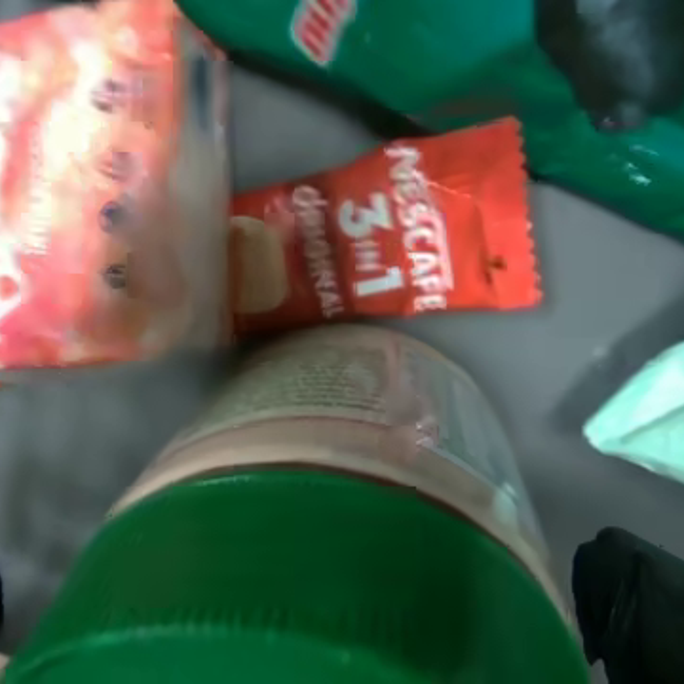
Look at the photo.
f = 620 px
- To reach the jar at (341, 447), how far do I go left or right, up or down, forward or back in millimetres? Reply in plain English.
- Go 6 millimetres right, 32 millimetres up and 15 millimetres back.
